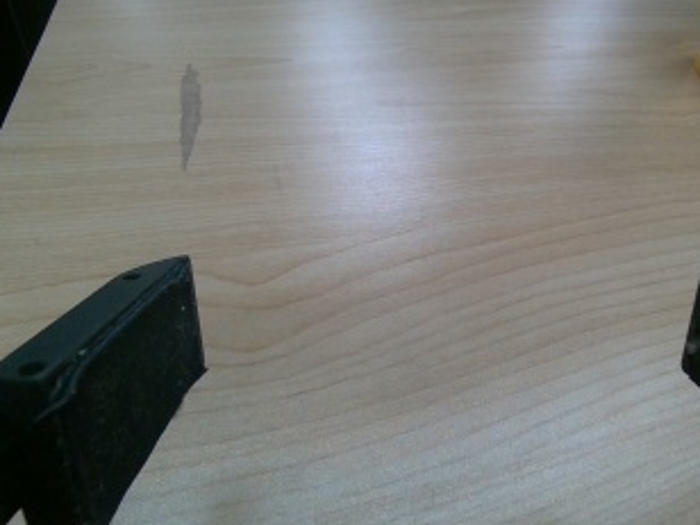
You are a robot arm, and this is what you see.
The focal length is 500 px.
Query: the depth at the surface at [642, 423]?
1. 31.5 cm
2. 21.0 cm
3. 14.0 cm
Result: 3
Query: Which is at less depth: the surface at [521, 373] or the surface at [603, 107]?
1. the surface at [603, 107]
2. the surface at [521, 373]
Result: 2
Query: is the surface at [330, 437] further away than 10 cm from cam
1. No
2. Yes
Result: 2
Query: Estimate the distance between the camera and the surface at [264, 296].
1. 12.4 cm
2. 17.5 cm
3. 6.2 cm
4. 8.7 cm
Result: 2
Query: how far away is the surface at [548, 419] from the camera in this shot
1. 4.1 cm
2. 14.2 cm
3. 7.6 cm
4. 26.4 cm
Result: 2
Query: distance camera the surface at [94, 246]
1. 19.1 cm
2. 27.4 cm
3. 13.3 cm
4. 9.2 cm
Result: 1
